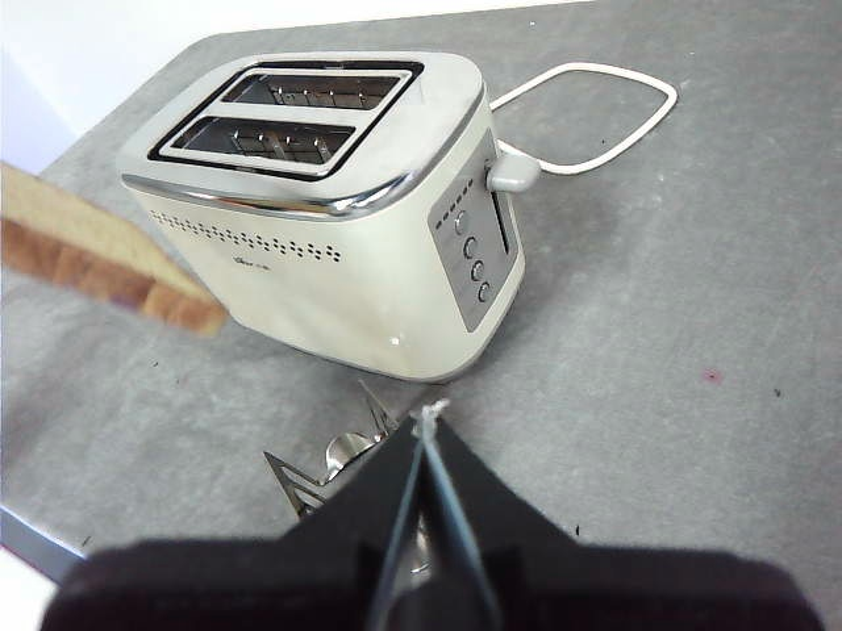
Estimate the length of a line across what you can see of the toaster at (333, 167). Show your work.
True size ~ 28.3 cm
Opposite edges: (243, 58), (483, 347)
Apparent size = sqrt((483 - 243)**2 + (347 - 58)**2) = 376 px
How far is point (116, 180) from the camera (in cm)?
79.0
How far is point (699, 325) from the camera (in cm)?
40.8
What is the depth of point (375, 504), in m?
0.089
